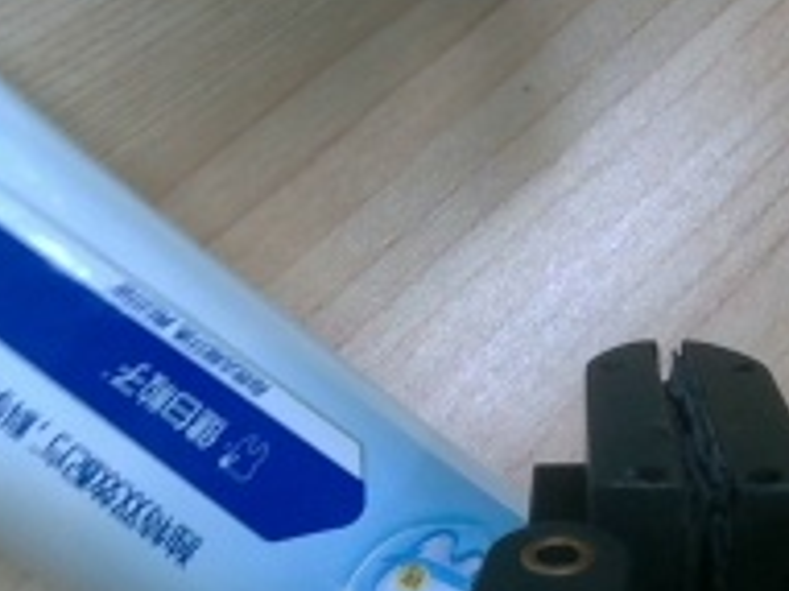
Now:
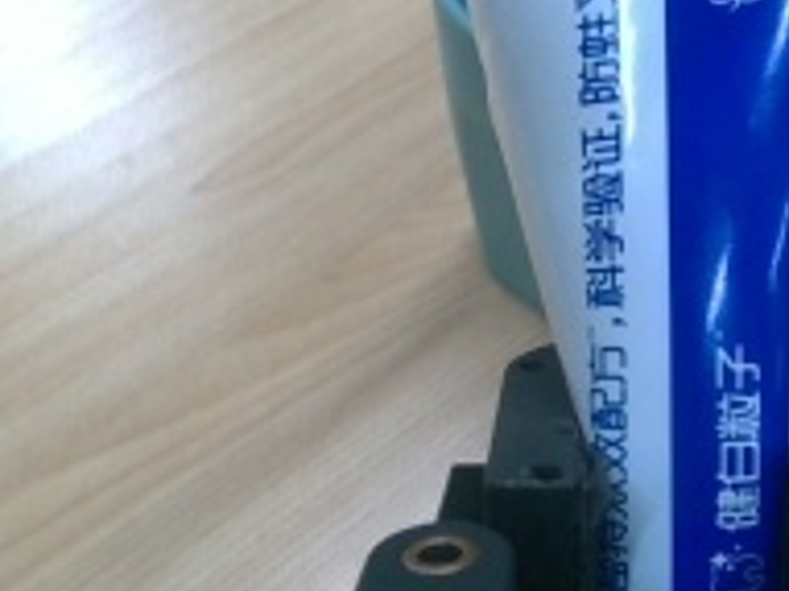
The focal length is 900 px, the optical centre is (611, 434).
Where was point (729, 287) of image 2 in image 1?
moved
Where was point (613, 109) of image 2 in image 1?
moved
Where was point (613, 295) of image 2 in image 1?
moved
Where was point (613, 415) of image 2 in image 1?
moved
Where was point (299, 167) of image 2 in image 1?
out of view
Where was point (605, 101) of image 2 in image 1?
moved
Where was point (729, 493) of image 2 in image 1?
moved
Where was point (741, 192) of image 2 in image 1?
moved
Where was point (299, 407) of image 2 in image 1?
out of view
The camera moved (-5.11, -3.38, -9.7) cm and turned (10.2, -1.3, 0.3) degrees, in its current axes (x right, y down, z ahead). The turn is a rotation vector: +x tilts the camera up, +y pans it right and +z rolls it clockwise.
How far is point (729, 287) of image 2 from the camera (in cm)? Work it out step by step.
Same point in image 1: it moved, so can't triangulate
Depth ≈ 8.2 cm
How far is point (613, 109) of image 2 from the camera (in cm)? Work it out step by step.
Same point in image 1: it moved, so can't triangulate
Depth ≈ 7.8 cm
